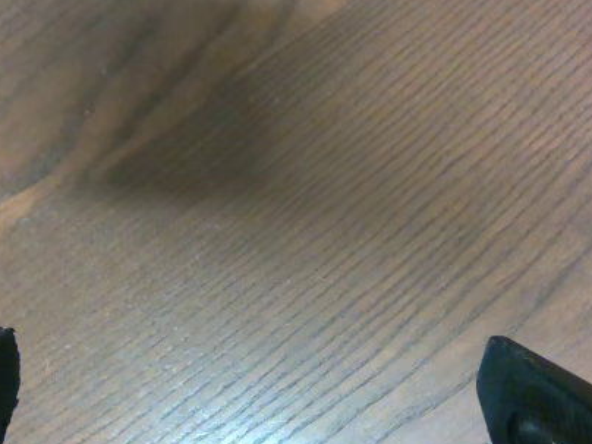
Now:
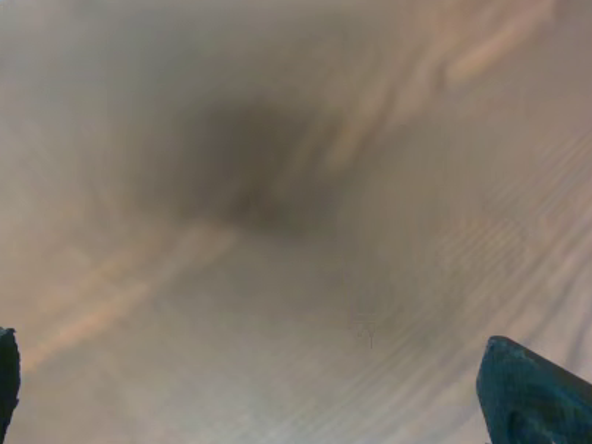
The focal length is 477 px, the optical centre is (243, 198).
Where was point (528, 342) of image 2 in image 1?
[561, 281]
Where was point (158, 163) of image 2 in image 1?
[44, 11]
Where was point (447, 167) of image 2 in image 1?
[476, 36]
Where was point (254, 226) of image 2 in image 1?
[195, 115]
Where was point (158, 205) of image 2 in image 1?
[46, 80]
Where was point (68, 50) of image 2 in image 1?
out of view
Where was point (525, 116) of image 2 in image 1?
out of view
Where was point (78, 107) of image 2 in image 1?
out of view
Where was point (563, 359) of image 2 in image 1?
out of view
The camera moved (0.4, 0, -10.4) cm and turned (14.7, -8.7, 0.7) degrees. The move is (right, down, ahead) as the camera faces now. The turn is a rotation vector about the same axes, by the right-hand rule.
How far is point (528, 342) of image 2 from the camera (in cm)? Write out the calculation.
Same point in image 1: (561, 281)
Lens distortion: small
Without the rotation = (561, 281) rotated by (-14.7, 8.7, -0.7) degrees = (718, 432)
Disparity in x = 718 − 528 = 190 px
Pixels from centre = 718 − 243 = 475 px
Depth = (focal length × move right − pixels from centre × move ahead) / disparity = (477 × 0.4 − 475 × (-10.4)) / 190 = (190.8 − (-4940)) / 190 = 5130.8 / 190 = 27.0 cm
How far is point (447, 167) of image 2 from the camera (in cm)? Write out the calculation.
Same point in image 1: (476, 36)
Lens distortion: small
Without the rotation = (476, 36) rotated by (-14.7, 8.7, -0.7) degrees = (556, 153)
Disparity in x = 556 − 447 = 109 px
Pixels from centre = 556 − 243 = 313 px
Depth = (focal length × move right − pixels from centre × move ahead) / disparity = (477 × 0.4 − 313 × (-10.4)) / 109 = (190.8 − (-3255.2)) / 109 = 3446 / 109 = 31.6 cm
